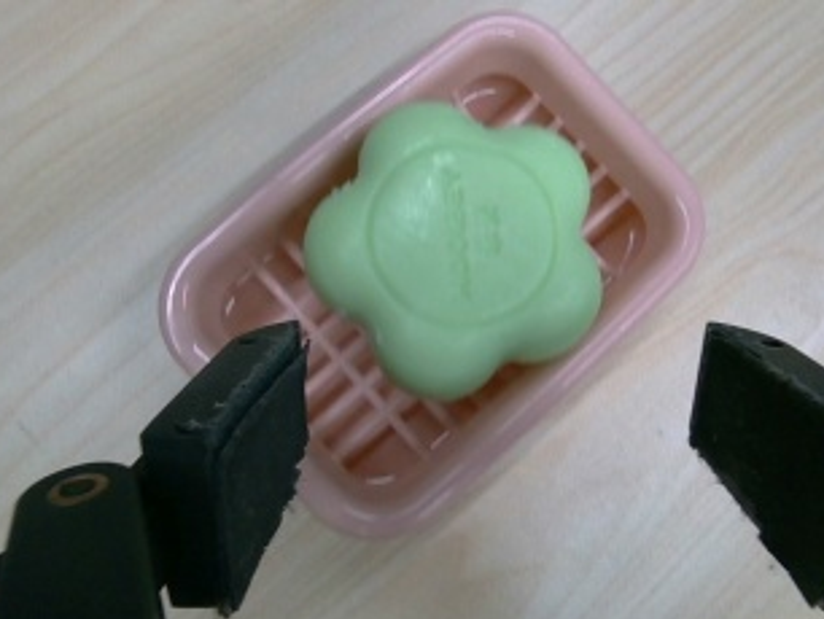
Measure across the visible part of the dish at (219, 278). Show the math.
Physical span ≈ 8.8 cm
Edge pixels: (308, 136), (556, 402)
Span in the image = sqrt((556 - 308)^2 + (402 - 136)^2) = 364 px
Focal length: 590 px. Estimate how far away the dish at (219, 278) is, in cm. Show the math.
Distance from the camera = focal length * physical span / span in the image = 590 * 8.8 / 364 = 14.3 cm
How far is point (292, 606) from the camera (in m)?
0.16
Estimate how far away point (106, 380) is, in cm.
16.1
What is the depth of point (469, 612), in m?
0.16
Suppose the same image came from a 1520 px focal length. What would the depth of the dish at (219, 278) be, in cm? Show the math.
Distance from the camera = focal length * physical span / span in the image = 1520 * 8.8 / 364 = 36.7 cm
